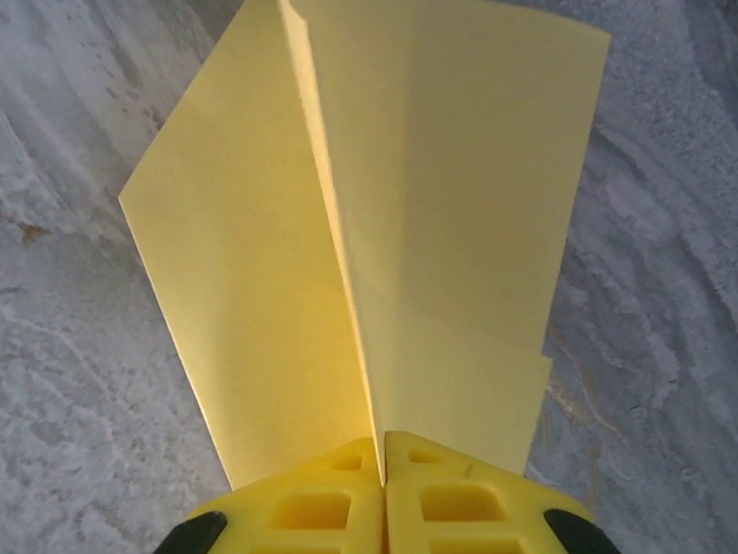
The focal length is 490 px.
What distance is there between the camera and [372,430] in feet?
0.329

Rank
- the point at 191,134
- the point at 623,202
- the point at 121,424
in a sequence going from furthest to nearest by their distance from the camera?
the point at 623,202, the point at 191,134, the point at 121,424

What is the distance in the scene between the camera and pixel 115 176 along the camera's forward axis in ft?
0.338

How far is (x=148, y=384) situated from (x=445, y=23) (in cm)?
12.1

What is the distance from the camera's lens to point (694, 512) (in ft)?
0.371

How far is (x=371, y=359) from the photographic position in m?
0.103

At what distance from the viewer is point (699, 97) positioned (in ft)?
0.528

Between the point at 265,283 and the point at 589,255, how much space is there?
0.276 ft

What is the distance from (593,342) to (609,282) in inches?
0.71

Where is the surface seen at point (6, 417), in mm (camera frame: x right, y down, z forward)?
(-62, 24, 85)

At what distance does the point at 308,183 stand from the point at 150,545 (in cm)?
7.7

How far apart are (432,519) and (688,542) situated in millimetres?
79

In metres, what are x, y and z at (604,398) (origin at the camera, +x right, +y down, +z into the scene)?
(0.057, 0.029, 0.116)

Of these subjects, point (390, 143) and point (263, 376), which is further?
point (390, 143)

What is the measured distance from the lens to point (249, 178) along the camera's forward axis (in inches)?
4.31

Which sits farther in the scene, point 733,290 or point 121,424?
point 733,290

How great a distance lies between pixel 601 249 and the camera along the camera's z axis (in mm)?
130

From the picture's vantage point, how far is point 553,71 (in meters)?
0.145

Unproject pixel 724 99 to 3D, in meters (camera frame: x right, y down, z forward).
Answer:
(0.122, -0.061, 0.165)

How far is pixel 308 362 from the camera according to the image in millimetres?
100

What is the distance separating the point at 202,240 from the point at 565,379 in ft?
0.289

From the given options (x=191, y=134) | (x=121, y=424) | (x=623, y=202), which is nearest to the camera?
(x=121, y=424)
